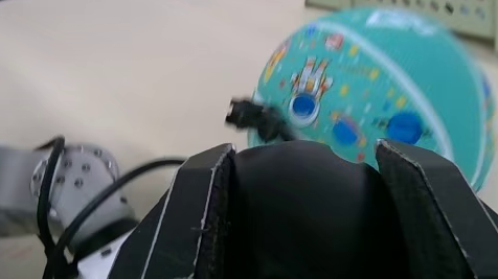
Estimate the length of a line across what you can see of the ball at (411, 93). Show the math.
Real size ≈ 15.2 cm
Opposite edges: (270, 57), (493, 115)
Size in the image = sqrt((493 - 270)^2 + (115 - 57)^2) = 230 px
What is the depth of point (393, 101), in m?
0.231
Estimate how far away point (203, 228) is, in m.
0.063
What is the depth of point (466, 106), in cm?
24.1
